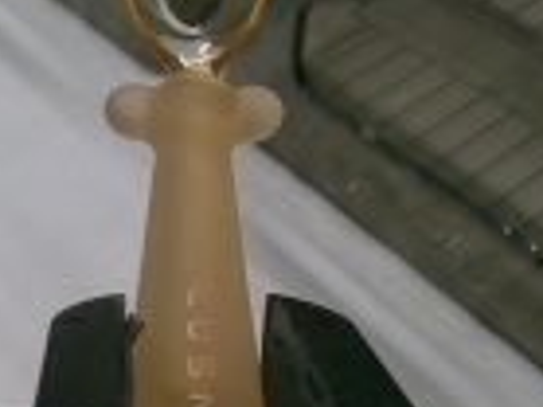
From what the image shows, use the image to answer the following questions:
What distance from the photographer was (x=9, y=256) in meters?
0.23

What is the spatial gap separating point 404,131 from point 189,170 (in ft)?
0.47

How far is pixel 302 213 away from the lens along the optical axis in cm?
23.9

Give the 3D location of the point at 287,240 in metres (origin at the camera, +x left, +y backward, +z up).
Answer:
(-0.003, -0.233, -0.010)

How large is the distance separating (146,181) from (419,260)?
79 mm

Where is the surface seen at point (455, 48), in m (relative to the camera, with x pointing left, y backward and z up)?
(-0.035, -0.181, 0.030)

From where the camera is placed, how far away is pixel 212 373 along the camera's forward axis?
0.09 metres

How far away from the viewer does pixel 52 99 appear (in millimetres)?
270

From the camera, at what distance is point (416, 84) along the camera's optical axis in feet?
0.92

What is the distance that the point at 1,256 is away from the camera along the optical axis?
0.23m

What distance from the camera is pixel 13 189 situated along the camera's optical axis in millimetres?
243

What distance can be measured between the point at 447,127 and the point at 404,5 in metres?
0.09

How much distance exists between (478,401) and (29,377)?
0.11 meters

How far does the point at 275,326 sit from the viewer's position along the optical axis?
94 millimetres

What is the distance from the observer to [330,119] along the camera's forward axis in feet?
0.73

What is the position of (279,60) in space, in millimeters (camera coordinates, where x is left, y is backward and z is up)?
(-1, -226, 36)

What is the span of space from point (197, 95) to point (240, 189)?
0.306 ft

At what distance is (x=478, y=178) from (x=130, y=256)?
99 mm
